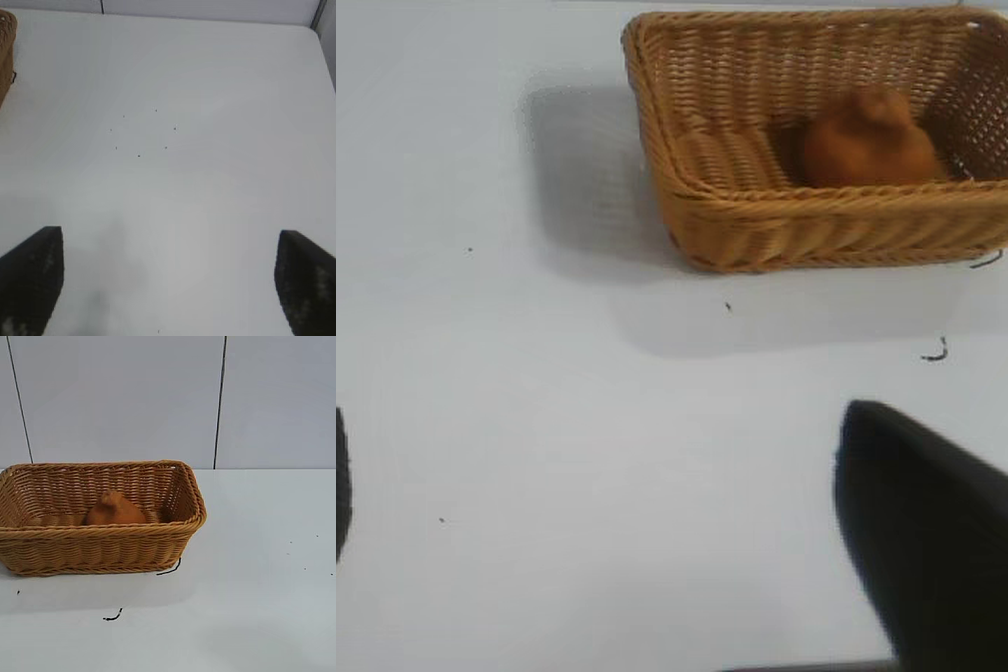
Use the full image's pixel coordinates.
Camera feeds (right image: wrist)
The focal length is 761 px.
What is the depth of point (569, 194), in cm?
52.4
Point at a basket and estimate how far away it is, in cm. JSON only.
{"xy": [815, 230], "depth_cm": 43.1}
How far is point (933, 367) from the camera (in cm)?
44.6
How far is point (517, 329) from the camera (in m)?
0.446
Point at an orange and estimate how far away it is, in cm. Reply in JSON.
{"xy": [870, 139], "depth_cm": 47.8}
